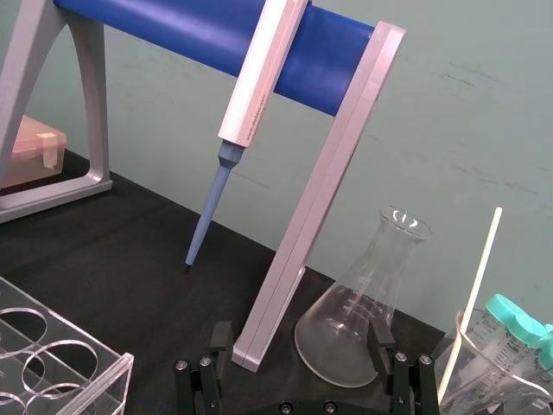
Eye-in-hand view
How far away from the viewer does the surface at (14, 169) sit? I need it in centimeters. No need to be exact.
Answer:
38 centimeters
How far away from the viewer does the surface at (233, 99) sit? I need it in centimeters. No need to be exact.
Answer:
23 centimeters
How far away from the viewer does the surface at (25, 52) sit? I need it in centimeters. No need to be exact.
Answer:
28 centimeters
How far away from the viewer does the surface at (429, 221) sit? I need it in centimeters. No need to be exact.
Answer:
62 centimeters
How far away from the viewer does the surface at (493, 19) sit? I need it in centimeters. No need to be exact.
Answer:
50 centimeters
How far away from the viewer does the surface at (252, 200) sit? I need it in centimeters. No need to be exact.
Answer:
73 centimeters
